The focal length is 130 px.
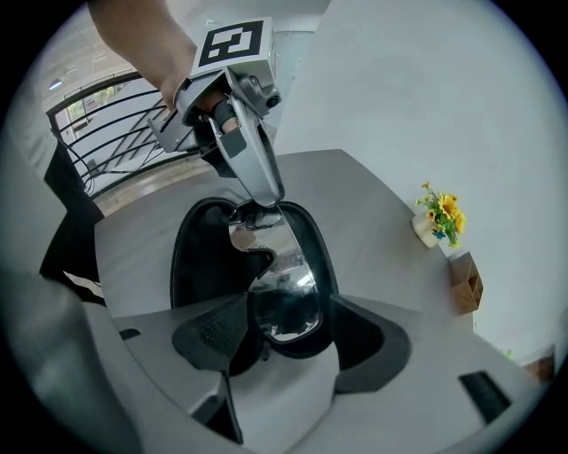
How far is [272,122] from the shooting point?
2.43 meters

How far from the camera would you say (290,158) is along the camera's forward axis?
0.32 metres

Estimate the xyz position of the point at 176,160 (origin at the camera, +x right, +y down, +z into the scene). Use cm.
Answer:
(-122.9, -75.5, 115.1)

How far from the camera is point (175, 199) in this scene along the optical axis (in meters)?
0.16

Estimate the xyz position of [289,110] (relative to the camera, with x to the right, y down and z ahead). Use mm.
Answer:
(16, -630, 585)

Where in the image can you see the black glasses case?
(191,258)

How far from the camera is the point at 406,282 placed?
0.708 ft

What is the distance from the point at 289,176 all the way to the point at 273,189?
163 mm

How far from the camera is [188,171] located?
3.672ft

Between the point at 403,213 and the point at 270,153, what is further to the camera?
the point at 403,213

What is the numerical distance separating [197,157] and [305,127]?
1333mm

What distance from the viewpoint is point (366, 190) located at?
374 millimetres

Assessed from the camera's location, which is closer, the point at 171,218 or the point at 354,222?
the point at 171,218

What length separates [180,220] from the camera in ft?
0.48

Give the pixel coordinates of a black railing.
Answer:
(106, 132)

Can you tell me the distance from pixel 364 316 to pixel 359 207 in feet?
0.98

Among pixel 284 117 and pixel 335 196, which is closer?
pixel 335 196

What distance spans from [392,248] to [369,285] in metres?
0.14

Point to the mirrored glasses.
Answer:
(281, 267)

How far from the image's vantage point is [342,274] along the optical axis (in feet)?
0.60
